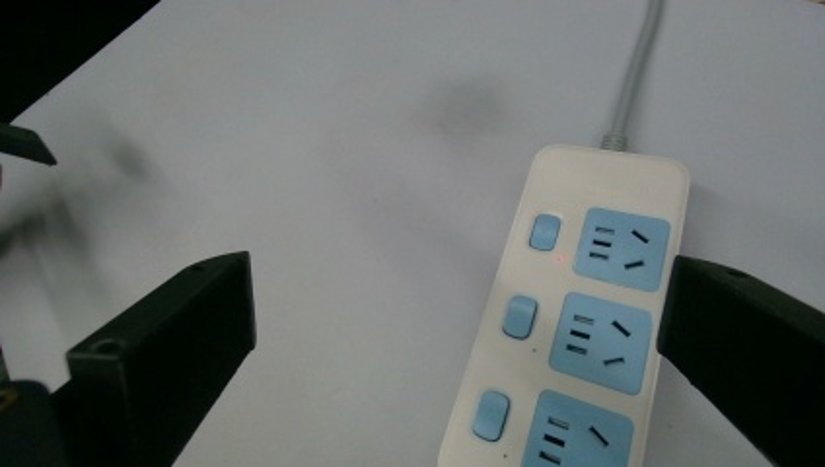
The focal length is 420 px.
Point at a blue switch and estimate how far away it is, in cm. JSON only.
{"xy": [493, 403], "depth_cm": 16.7}
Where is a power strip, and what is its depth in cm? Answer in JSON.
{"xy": [553, 403], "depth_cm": 16.1}
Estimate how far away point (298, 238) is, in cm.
27.0
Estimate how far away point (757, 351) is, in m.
0.071
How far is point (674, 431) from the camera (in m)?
0.171
